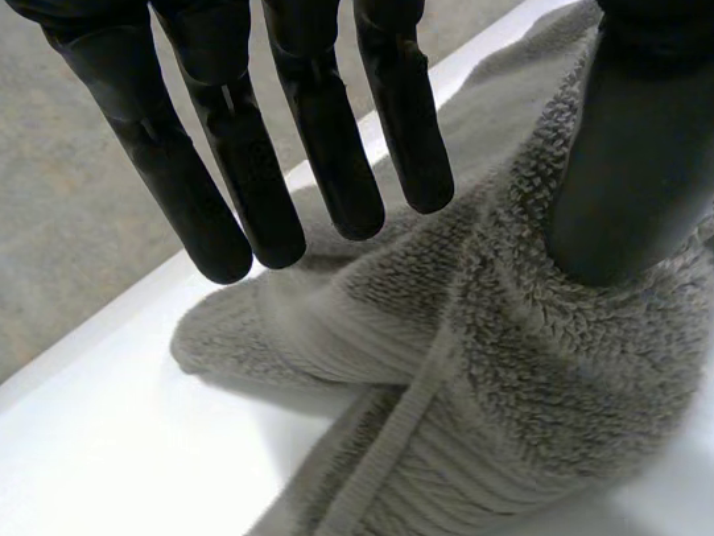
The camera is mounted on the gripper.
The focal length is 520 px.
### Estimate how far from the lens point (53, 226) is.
about 24.8 inches

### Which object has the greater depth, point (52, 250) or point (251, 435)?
point (52, 250)

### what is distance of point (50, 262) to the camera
about 25.1 inches

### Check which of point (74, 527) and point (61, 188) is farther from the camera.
point (61, 188)

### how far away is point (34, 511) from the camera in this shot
about 13.8 inches

